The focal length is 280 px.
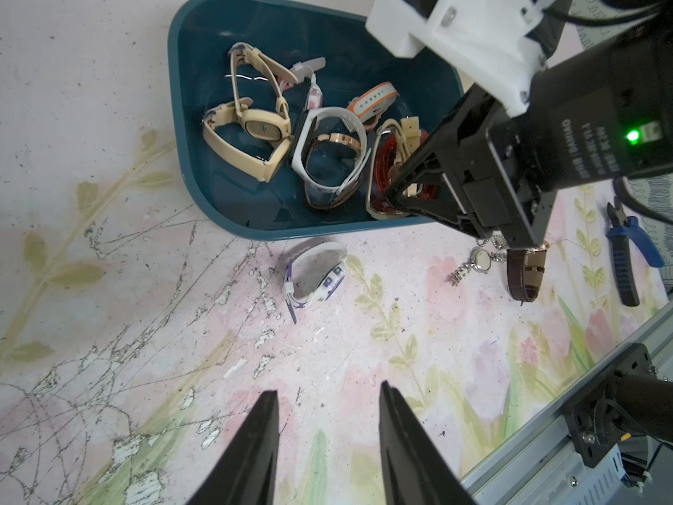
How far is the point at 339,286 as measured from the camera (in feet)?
0.860

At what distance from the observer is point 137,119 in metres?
0.213

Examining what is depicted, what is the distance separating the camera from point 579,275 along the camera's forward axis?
40.5 centimetres

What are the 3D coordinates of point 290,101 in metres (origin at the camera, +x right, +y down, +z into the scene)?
(-0.043, -0.133, 0.262)

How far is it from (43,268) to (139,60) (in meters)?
0.162

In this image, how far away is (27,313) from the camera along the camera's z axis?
0.175m

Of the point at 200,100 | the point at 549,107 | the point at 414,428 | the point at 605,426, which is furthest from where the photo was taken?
the point at 605,426

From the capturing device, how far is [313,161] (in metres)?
0.265

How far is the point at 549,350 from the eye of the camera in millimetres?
360

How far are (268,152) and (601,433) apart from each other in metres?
0.478

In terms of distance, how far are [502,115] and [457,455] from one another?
295 mm

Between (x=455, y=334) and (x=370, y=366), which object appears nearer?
(x=370, y=366)

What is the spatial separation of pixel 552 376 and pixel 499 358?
0.091 meters

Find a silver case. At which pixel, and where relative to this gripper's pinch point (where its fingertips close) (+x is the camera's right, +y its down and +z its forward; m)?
[408,131], offset (0.064, -0.147, 0.149)

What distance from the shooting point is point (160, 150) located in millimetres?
217

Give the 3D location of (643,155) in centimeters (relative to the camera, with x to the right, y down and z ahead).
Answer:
(12.4, -3.7, 11.6)

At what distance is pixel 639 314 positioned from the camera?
0.449m

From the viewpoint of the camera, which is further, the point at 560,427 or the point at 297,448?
the point at 560,427
